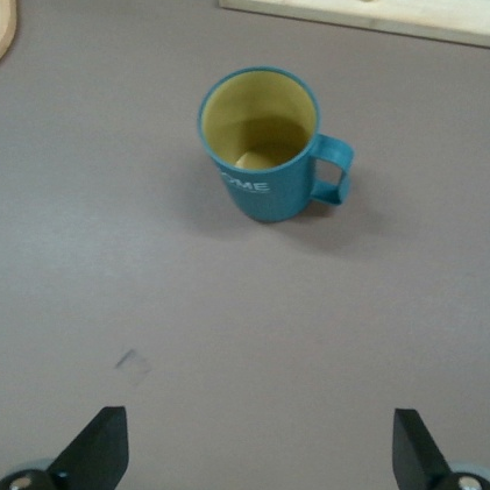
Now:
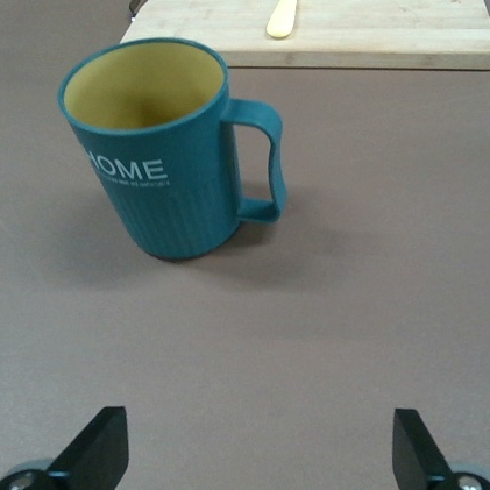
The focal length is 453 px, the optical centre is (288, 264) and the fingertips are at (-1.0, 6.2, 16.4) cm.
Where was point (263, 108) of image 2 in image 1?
[340, 149]
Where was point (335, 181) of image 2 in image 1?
[390, 166]
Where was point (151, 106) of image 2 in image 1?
[261, 119]
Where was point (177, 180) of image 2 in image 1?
[275, 191]
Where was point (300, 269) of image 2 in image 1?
[352, 243]
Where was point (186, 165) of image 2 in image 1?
[283, 184]
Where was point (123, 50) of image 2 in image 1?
[243, 76]
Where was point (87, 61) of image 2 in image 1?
[217, 85]
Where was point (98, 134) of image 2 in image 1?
[227, 168]
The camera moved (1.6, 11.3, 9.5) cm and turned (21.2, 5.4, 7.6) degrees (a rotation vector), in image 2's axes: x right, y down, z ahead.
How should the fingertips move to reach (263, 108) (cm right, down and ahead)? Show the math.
In image 1: (340, 149)
Lens distortion: small
Corrected for the turn = (340, 149) rotated by (-21.2, -5.4, -7.6) degrees = (292, 316)
Parallax in y = 316 - 108 = 208 px
Pixels from centre = 316 - 264 = 52 px
Depth = (focal length · move down - pixels from centre · move ahead) / parallax = (453 · 11.3 - 52 · 9.5) / 208 = (5118.9 - 494) / 208 = 4624.9 / 208 = 22.2 cm
Right of the camera = (x - centre x) · depth / focal length = (263 - 288) · 22.2 / 453 = -1.2 cm
Down from the camera = (y - centre y) · depth / focal length = (108 - 264) · 22.2 / 453 = -7.6 cm
Offset = (right, down, depth) - fingertips = (-1.2, -7.6, 22.2) - (-1.0, 6.2, 16.4) = (-0.2, -13.8, 5.8) cm
Between the fingers? no
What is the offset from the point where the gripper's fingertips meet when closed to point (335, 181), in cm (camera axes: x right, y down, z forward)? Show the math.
In image 1: (390, 166)
Lens distortion: small
Corrected for the turn = (390, 166) rotated by (-21.2, -5.4, -7.6) degrees = (342, 326)
Parallax in y = 326 - 181 = 145 px
Pixels from centre = 326 - 264 = 62 px
Depth = (focal length · move down - pixels from centre · move ahead) / parallax = (453 · 11.3 - 62 · 9.5) / 145 = (5118.9 - 589) / 145 = 4529.9 / 145 = 31.2 cm
Right of the camera = (x - centre x) · depth / focal length = (335 - 288) · 31.2 / 453 = 3.2 cm
Down from the camera = (y - centre y) · depth / focal length = (181 - 264) · 31.2 / 453 = -5.7 cm
Offset = (right, down, depth) - fingertips = (3.2, -5.7, 31.2) - (-1.0, 6.2, 16.4) = (4.2, -11.9, 14.8) cm
Between the fingers? no
